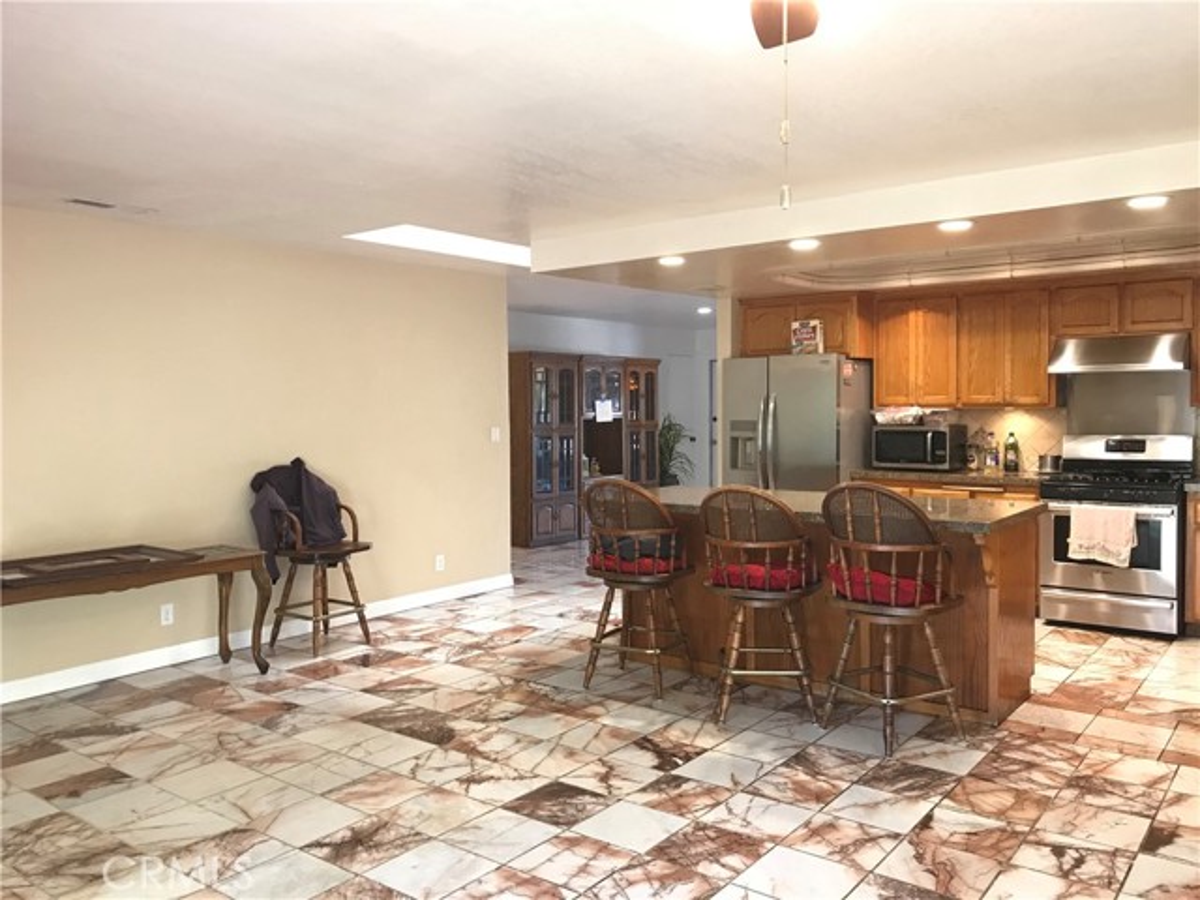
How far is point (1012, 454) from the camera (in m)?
6.621
